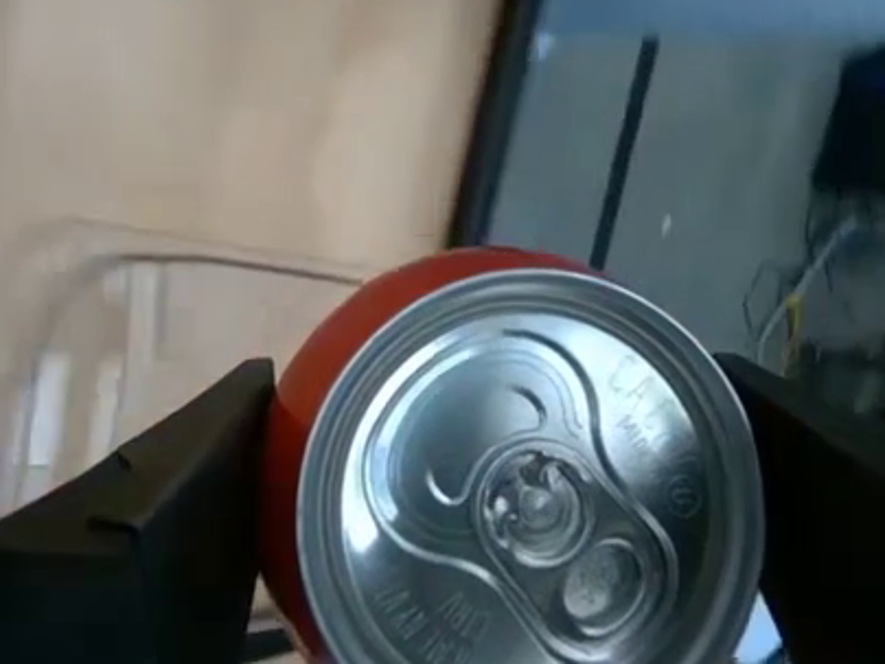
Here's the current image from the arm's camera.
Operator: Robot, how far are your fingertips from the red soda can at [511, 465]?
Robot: About 3 centimeters
